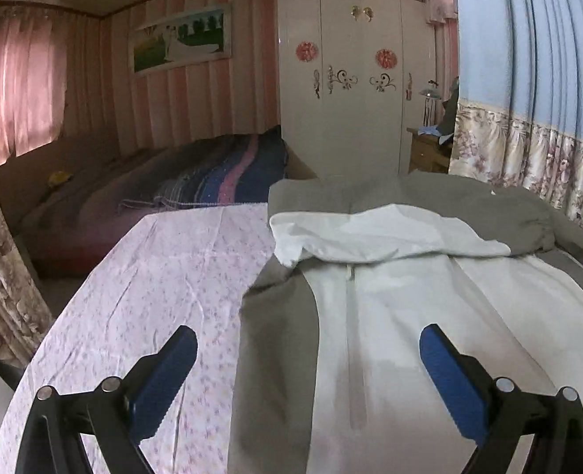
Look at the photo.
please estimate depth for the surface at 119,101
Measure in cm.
266.5

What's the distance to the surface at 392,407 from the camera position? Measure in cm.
15.1

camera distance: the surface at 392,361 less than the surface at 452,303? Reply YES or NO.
YES

